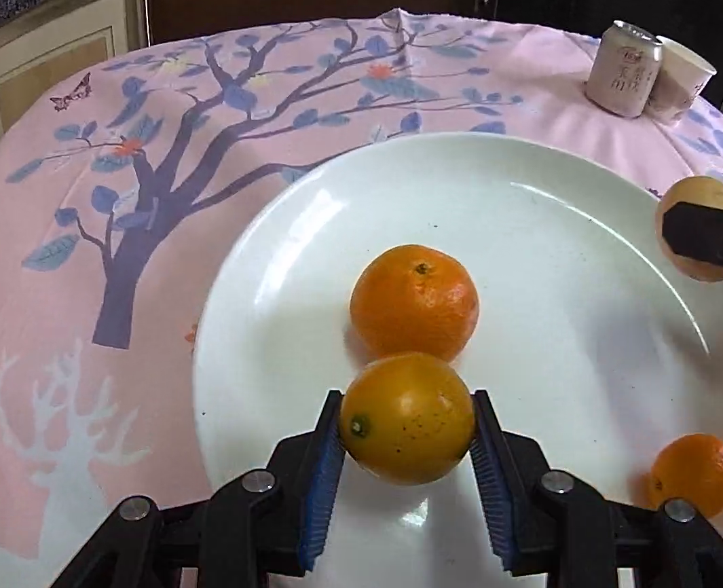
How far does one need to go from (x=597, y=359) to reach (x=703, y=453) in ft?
0.228

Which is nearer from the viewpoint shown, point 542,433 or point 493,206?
point 542,433

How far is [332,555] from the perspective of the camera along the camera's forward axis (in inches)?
4.44

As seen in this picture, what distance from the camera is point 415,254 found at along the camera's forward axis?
14.6 cm

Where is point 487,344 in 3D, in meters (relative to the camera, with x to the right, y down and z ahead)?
(0.053, 0.022, 0.171)

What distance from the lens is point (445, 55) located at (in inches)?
14.46

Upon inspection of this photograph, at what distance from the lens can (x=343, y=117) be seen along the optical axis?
11.50 inches

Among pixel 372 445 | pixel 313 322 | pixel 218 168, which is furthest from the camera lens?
pixel 218 168

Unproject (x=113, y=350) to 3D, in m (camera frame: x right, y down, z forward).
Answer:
(-0.118, 0.026, 0.172)

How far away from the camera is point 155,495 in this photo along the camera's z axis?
134 millimetres

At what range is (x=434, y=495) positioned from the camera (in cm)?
13.3

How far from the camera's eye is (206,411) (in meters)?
0.123

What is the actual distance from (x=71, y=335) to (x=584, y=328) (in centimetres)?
25.2

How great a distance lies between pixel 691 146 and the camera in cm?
30.1

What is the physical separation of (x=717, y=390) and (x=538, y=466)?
148mm

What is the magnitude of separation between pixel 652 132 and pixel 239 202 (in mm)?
375

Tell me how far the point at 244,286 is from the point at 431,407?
0.093m

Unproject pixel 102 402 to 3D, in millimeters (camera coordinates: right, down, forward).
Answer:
(-116, 47, 154)

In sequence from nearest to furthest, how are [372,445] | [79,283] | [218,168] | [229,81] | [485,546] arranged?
1. [372,445]
2. [485,546]
3. [79,283]
4. [218,168]
5. [229,81]

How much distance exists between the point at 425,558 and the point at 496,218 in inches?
6.59

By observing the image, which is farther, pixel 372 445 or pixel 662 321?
pixel 662 321

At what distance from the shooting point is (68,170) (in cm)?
26.0
